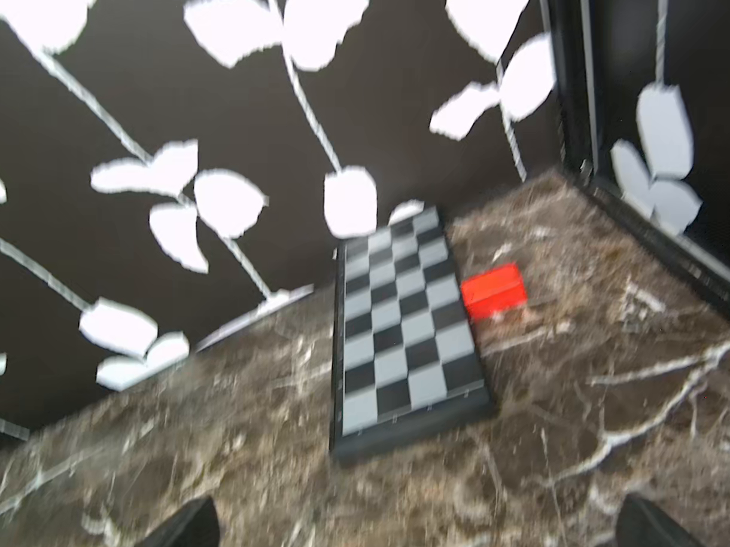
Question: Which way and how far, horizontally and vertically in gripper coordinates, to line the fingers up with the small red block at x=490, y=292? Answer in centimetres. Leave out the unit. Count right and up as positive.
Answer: (7.1, -9.4)

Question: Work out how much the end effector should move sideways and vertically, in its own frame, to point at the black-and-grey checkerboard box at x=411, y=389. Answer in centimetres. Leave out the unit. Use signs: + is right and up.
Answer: (-0.5, -14.6)

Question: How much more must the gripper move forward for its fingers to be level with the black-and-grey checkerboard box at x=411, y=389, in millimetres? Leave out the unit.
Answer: 213

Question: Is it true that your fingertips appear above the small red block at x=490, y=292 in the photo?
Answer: no

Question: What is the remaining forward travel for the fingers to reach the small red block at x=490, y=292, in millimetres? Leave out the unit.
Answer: 284

